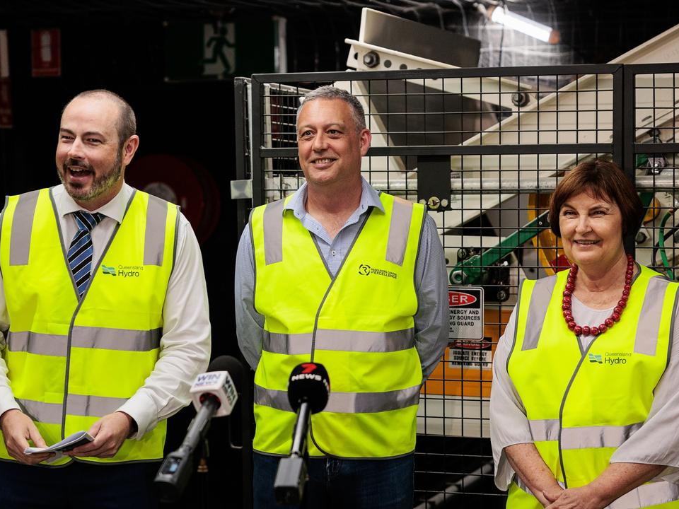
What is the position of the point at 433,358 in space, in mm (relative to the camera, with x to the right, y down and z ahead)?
(275, 302, 2667)

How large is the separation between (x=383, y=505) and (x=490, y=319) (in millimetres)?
1027

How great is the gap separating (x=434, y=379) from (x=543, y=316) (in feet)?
2.23

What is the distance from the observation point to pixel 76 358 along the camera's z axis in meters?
2.44

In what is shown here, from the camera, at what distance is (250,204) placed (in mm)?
3196

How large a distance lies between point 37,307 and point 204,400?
0.98 metres

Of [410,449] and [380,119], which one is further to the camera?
[380,119]

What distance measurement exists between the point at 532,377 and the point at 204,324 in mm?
912

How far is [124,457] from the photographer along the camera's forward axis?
8.02 ft

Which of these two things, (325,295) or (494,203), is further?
(494,203)

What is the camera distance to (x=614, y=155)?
2.91m

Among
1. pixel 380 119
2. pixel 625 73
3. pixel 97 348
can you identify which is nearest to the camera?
pixel 97 348

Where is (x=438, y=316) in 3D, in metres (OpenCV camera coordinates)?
(0.28, 0.18, 2.60)

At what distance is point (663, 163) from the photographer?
3.05m

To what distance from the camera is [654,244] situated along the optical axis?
3115mm

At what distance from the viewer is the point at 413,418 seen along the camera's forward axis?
2574mm

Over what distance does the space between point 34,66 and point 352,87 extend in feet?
12.0

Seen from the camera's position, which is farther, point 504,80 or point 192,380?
point 504,80

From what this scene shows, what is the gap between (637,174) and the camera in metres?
3.12

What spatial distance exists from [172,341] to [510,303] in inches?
50.6

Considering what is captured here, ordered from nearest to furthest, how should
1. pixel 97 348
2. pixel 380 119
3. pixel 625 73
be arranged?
pixel 97 348
pixel 625 73
pixel 380 119

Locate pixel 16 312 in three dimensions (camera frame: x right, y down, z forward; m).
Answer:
(-0.89, 0.16, 2.48)

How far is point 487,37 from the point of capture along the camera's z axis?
5533mm
